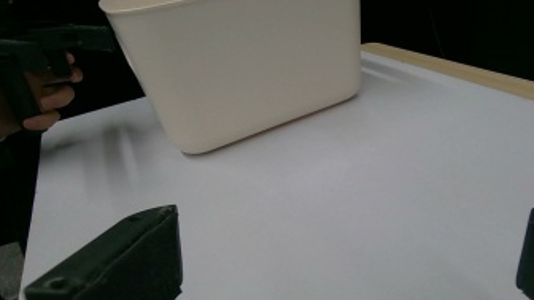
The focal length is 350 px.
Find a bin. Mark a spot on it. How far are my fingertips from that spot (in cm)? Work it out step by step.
Where the fingertips would meet: at (341, 210), depth ≈ 11.2 cm
Bin: at (240, 72), depth ≈ 34.3 cm
Forward = object depth - fingertip depth = 34.3 - 11.2 = 23.1 cm
Right of the fingertips ≈ -8.2 cm
Down from the fingertips ≈ -12.4 cm
Distance = sqrt(forward^2 + right^2 + down^2) = sqrt(23.1^2 + (-8.2)^2 + (-12.4)^2) = 27.5 cm
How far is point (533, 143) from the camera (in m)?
0.307
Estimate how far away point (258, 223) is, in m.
0.275
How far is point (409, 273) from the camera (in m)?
0.214
